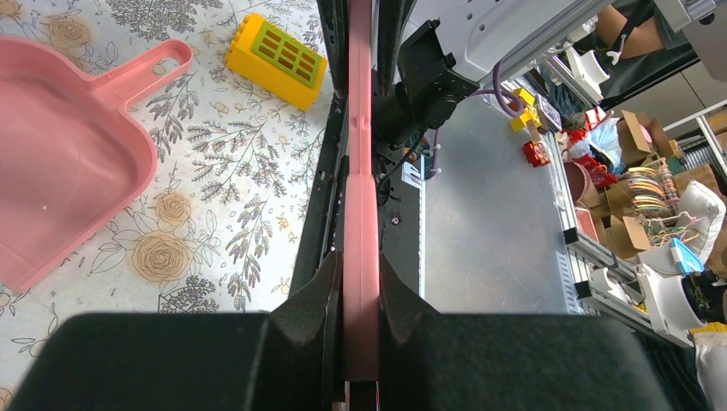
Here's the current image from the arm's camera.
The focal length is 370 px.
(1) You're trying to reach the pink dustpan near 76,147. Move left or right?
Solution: My answer: left.
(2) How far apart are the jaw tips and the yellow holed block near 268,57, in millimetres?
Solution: 308 mm away.
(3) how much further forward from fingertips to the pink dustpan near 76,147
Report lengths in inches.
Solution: 5.0 in in the pointing direction.
